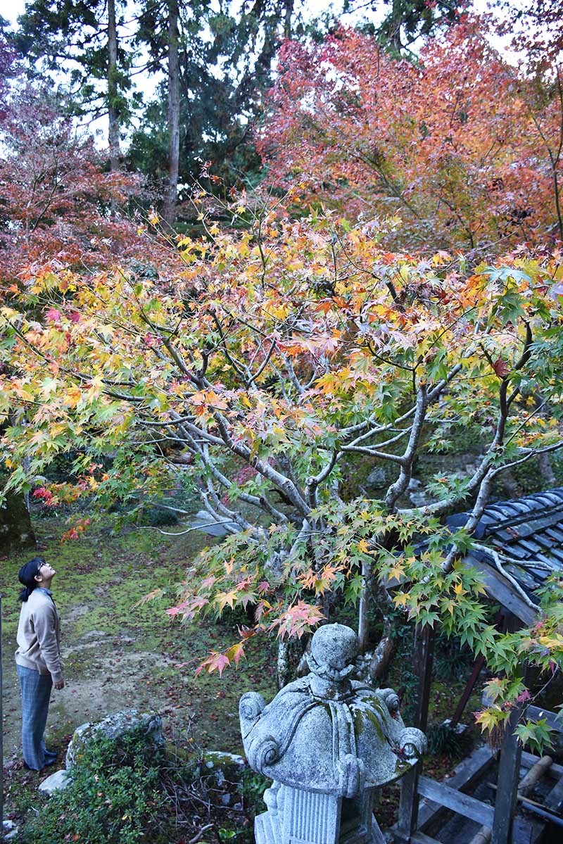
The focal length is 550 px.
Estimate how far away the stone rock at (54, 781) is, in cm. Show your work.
Opposite edges: (39, 792), (70, 774)
Real size ≈ 29.3 cm
Size in pixels = √((70 - 39)² + (792 - 774)²) = 36 px
Depth = focal length · real size / size in pixels = 550 · 29.3 / 36 = 447.6 cm
